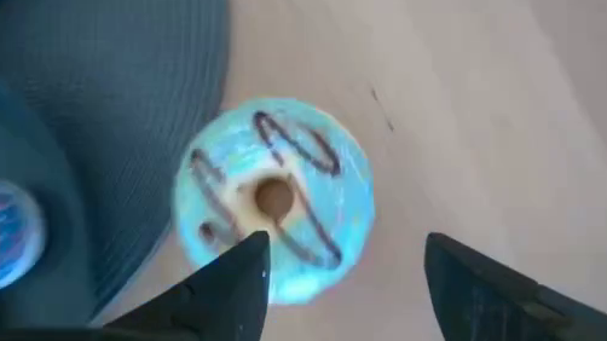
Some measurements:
Is the gripper going to be short of the green donut at 273,206 even after moving 1.1 inches in the direction it points?
(A) Yes
(B) No
(A)
Relative to the gripper, how far over to the left or right is the green donut at 273,206?
(A) right: 1 inch
(B) left: 1 inch
(B)
